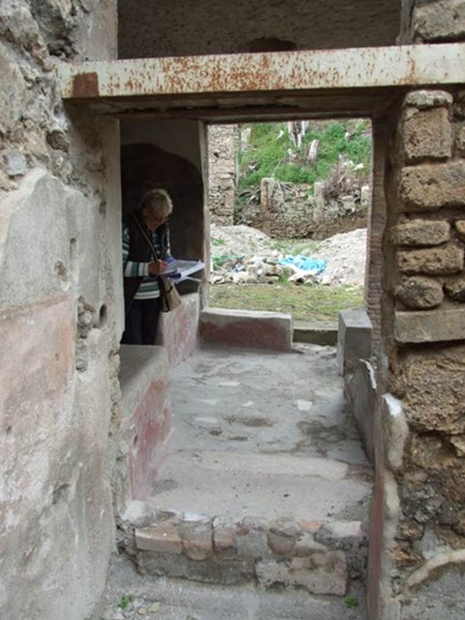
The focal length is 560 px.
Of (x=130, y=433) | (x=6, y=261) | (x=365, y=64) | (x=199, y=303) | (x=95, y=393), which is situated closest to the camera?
(x=6, y=261)

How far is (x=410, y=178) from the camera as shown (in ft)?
6.46

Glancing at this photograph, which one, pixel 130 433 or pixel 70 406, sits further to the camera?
pixel 130 433

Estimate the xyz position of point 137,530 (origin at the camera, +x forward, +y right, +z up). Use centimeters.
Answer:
(269, -46, -106)

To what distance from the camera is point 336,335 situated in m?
6.98

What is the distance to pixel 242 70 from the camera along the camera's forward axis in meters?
2.00

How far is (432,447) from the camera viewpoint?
2123 mm

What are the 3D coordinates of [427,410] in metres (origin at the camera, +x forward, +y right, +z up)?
(2.08, 0.72, -0.37)

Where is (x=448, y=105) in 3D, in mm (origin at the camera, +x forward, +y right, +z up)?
(1929, 737, 698)

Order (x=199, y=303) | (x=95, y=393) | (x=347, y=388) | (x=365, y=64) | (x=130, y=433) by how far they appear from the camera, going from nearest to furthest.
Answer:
(x=365, y=64)
(x=95, y=393)
(x=130, y=433)
(x=347, y=388)
(x=199, y=303)

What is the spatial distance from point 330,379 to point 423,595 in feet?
11.4

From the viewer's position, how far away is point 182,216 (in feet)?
22.1

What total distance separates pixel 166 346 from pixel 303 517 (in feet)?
9.76

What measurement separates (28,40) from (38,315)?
907 millimetres

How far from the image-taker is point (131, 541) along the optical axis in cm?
269

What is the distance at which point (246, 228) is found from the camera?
663 inches

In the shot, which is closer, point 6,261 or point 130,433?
point 6,261

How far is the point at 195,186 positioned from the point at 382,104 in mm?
4505

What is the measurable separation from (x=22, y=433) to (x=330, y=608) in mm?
1637

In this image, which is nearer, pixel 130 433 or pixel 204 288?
pixel 130 433

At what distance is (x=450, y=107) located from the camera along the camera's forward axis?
194 cm

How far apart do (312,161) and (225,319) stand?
49.4 feet

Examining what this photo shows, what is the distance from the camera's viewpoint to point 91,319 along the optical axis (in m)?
2.35
